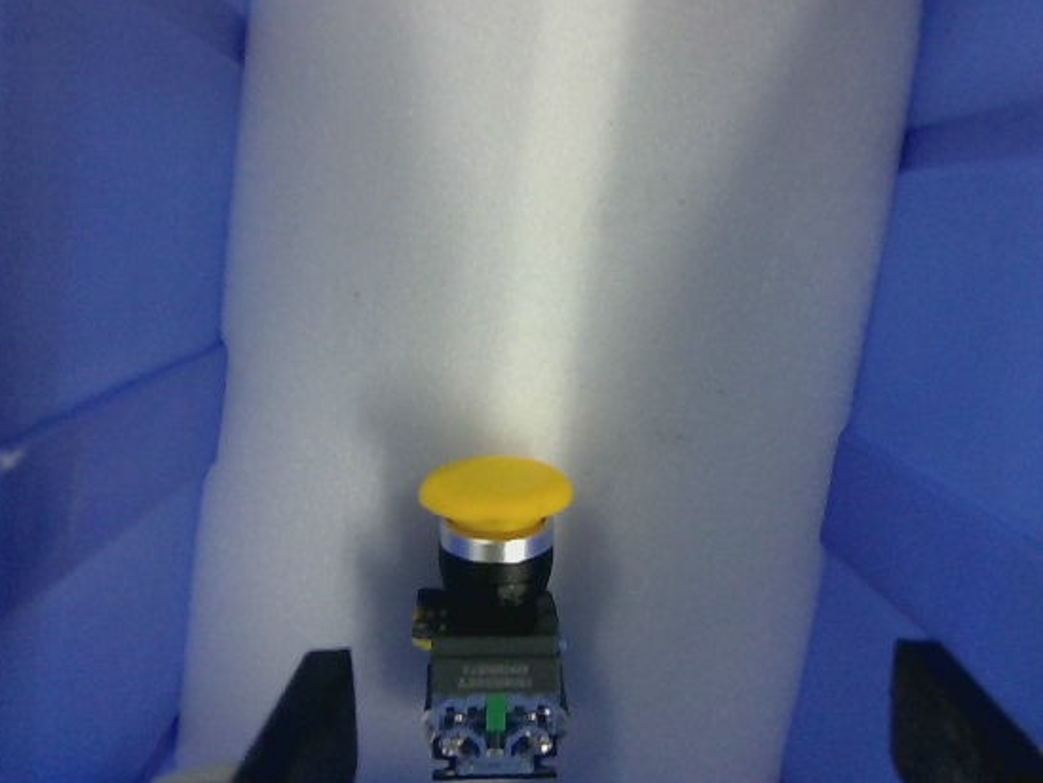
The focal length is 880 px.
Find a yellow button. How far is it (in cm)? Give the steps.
Location: (500, 498)
Edges: (420, 497), (570, 497)
Size in pixels = 570 - 420 = 150 px
Actual size ≈ 3.8 cm
Distance from the camera = focal length × actual size / size in pixels = 880 × 3.8 / 150 = 22.3 cm
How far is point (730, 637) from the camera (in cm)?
25.9
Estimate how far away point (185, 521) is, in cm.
23.0
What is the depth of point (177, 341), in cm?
20.6
